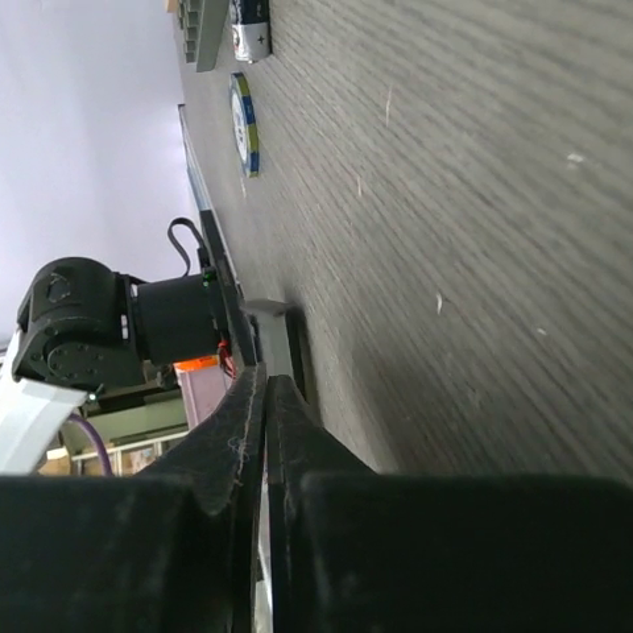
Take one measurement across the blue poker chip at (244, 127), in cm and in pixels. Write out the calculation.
Actual size ≈ 3.7 cm
Opposite edges: (236, 72), (252, 175)
Size in pixels = √((252 - 236)² + (175 - 72)²) = 104 px
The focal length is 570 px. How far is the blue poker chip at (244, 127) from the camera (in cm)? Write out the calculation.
Distance from the camera = focal length · actual size / size in pixels = 570 · 3.7 / 104 = 20.3 cm
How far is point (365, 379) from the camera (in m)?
0.132
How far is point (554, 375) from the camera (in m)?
0.061
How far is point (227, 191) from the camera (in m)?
0.340
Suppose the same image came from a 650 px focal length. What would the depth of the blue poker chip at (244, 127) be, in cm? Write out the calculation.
Distance from the camera = focal length · actual size / size in pixels = 650 · 3.7 / 104 = 23.1 cm
